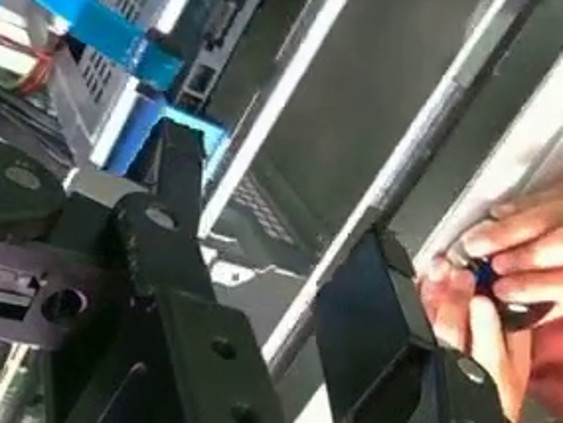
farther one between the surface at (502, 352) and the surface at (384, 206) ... the surface at (502, 352)
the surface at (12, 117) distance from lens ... 28 cm
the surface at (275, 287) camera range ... 27 cm
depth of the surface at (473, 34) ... 23 cm
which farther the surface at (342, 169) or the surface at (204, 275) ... the surface at (342, 169)
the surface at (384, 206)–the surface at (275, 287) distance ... 5 cm
